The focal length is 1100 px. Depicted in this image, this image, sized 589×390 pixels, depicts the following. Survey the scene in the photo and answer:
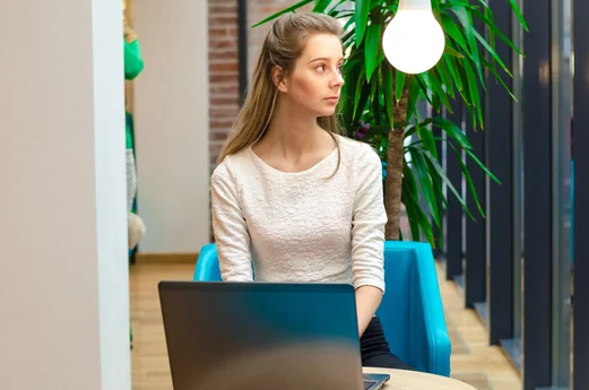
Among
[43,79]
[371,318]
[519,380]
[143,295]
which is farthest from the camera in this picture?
[143,295]

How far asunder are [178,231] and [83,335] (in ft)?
16.6

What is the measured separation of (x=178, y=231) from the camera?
875 centimetres

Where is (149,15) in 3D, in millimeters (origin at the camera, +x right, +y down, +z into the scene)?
(-1119, -1389, 8510)

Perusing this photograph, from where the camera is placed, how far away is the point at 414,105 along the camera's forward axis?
3696 mm

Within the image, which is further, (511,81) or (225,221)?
(511,81)

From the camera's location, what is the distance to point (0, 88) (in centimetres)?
357

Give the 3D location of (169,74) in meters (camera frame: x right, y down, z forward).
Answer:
(-0.98, -0.94, 8.58)

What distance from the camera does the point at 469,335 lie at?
5.73 m

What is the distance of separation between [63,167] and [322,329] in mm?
2011

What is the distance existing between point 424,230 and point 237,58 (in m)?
5.22

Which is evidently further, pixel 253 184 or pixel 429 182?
pixel 429 182

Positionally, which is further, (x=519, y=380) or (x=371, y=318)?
(x=519, y=380)

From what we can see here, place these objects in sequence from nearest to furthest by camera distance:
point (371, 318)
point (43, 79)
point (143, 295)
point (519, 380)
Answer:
point (371, 318)
point (43, 79)
point (519, 380)
point (143, 295)

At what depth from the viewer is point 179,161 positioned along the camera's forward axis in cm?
868

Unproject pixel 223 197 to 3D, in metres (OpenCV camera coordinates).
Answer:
(-0.17, 0.01, 2.59)

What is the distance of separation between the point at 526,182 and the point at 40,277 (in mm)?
2022

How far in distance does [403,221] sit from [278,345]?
6.74 metres

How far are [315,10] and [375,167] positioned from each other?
113 centimetres

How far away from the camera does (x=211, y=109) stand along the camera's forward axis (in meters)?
8.79

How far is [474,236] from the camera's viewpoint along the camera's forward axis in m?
6.23

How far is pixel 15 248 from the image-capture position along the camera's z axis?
3.61m

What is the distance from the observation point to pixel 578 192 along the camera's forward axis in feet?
11.3
